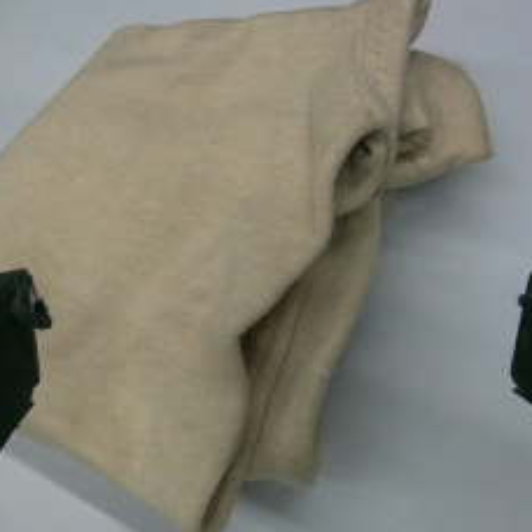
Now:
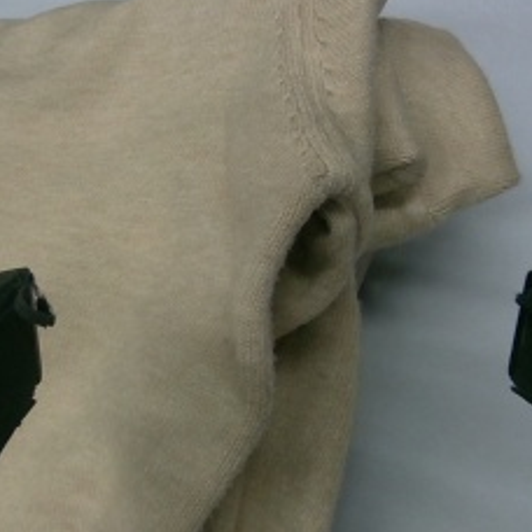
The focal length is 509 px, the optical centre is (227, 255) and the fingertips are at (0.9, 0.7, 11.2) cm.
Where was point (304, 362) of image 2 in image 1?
[343, 244]
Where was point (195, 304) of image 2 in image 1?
[281, 195]
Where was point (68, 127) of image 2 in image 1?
[196, 96]
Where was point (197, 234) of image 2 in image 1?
[284, 159]
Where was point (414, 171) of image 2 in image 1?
[424, 136]
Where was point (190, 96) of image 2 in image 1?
[284, 82]
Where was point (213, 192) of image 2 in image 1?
[297, 135]
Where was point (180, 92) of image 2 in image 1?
[278, 79]
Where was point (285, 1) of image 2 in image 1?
[355, 27]
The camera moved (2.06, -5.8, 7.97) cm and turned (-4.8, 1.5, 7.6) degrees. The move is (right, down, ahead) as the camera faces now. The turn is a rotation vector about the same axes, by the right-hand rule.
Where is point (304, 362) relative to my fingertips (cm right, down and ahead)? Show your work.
In image 1: (343, 244)
Lens distortion: small
Corrected for the turn = (343, 244) rotated by (4.8, -1.5, -7.6) degrees = (325, 187)
Parallax in y = 187 - 362 = -175 px
Pixels from centre = 187 - 255 = -68 px
Depth = (focal length · move down - pixels from centre · move ahead) / parallax = (509 · (-5.8) - (-68) · 7.97) / (-175) = (-2952.2 - (-541.96)) / (-175) = -2410.24 / (-175) = 13.8 cm
Right of the camera = (x - centre x) · depth / focal length = (304 - 227) · 13.8 / 509 = 2.1 cm
Down from the camera = (y - centre y) · depth / focal length = (362 - 255) · 13.8 / 509 = 2.9 cm
Offset = (right, down, depth) - fingertips = (2.1, 2.9, 13.8) - (0.9, 0.7, 11.2) = (1.2, 2.2, 2.6) cm
Between the fingers? no
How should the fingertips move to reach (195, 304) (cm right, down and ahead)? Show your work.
In image 1: (281, 195)
Lens distortion: small
Corrected for the turn = (281, 195) rotated by (4.8, -1.5, -7.6) degrees = (257, 146)
Parallax in y = 146 - 304 = -158 px
Pixels from centre = 146 - 255 = -109 px
Depth = (focal length · move down - pixels from centre · move ahead) / parallax = (509 · (-5.8) - (-109) · 7.97) / (-158) = (-2952.2 - (-868.73)) / (-158) = -2083.47 / (-158) = 13.2 cm
Right of the camera = (x - centre x) · depth / focal length = (195 - 227) · 13.2 / 509 = -0.8 cm
Down from the camera = (y - centre y) · depth / focal length = (304 - 255) · 13.2 / 509 = 1.3 cm
Offset = (right, down, depth) - fingertips = (-0.8, 1.3, 13.2) - (0.9, 0.7, 11.2) = (-1.7, 0.6, 2.0) cm
Between the fingers? no
